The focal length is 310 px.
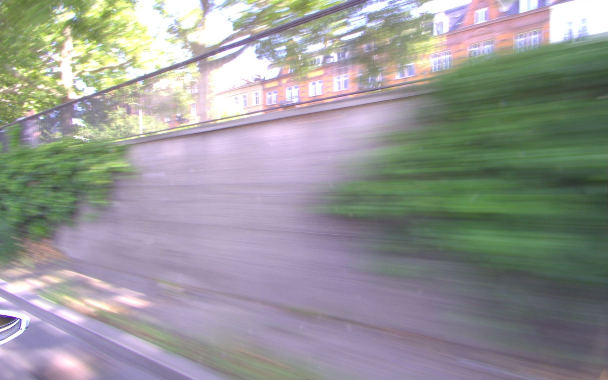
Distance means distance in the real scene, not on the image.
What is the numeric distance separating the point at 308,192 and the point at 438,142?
143 centimetres

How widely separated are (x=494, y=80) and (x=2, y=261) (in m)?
7.97

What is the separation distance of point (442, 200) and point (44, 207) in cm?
716

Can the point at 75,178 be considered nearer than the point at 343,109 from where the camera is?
No

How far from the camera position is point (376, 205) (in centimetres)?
254

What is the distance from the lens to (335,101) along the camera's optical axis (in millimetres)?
3090

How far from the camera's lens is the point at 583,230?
1.80m

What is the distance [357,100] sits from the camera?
2.98 meters

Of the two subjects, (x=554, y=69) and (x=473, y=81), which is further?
(x=473, y=81)

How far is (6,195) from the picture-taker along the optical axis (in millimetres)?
6337

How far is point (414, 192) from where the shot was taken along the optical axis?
238 cm

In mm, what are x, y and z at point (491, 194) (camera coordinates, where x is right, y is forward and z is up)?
(1228, 2043, 6)

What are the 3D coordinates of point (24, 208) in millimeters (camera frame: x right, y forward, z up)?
(-5469, 6069, -237)

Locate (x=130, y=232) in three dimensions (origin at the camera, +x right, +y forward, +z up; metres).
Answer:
(-2.86, 5.12, -0.58)

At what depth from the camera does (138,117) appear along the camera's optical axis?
5.23 m

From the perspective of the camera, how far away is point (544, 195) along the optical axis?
6.27ft

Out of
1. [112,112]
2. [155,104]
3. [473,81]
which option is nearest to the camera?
[473,81]

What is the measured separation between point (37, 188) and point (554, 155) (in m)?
7.57

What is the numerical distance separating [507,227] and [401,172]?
815mm

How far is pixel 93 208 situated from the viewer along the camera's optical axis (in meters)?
5.68

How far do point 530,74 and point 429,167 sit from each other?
85cm

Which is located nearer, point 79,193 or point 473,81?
point 473,81

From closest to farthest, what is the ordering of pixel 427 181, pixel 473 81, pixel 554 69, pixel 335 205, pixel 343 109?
pixel 554 69 → pixel 473 81 → pixel 427 181 → pixel 335 205 → pixel 343 109
